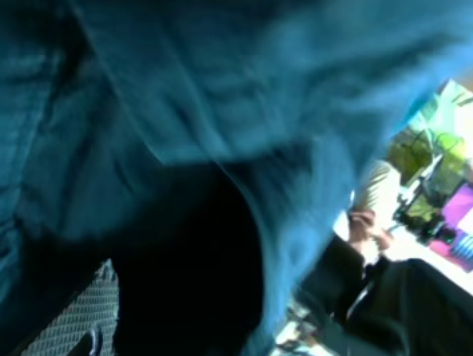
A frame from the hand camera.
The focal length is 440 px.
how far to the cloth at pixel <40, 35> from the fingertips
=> About 7.7 cm from the cloth at pixel <40, 35>.
